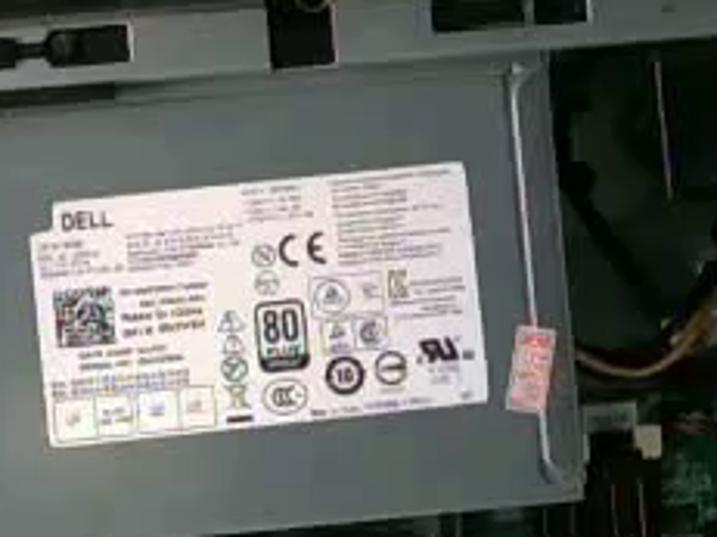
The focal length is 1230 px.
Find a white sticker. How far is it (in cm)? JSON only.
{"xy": [287, 299], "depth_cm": 21.6}
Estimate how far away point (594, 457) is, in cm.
34.7
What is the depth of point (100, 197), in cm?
21.5
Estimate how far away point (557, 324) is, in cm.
21.7
